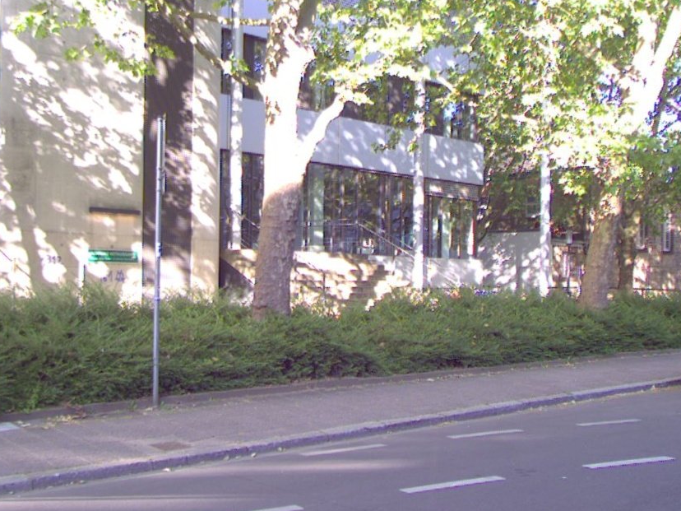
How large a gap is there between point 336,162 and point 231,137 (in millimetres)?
8758

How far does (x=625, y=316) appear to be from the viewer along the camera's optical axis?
17.5 m

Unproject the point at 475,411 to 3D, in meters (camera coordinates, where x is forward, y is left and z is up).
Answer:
(10.19, -1.65, -1.84)

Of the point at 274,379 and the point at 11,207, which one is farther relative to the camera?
the point at 11,207

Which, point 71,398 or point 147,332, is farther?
point 147,332

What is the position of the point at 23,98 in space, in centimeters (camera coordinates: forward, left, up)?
(1631, 649, 310)

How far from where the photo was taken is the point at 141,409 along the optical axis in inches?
349

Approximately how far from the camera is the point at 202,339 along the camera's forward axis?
10292 mm

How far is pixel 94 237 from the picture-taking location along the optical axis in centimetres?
1740

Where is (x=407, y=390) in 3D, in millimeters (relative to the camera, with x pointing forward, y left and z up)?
(11095, -881, -1754)

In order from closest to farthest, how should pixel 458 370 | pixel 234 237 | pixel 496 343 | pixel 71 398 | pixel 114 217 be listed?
1. pixel 71 398
2. pixel 458 370
3. pixel 496 343
4. pixel 114 217
5. pixel 234 237

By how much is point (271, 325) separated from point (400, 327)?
2.73 m

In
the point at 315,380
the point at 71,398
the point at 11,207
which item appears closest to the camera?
the point at 71,398

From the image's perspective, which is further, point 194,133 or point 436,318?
point 194,133

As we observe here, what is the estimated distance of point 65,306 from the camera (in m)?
10.1

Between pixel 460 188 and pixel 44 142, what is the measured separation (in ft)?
69.4

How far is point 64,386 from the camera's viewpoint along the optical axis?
8.70 m

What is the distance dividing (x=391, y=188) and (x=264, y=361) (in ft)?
91.1

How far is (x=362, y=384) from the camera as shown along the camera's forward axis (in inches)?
446

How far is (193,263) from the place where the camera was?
757 inches

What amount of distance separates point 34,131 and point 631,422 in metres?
12.6

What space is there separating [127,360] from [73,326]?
0.94m

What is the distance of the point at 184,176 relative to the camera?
1913 cm
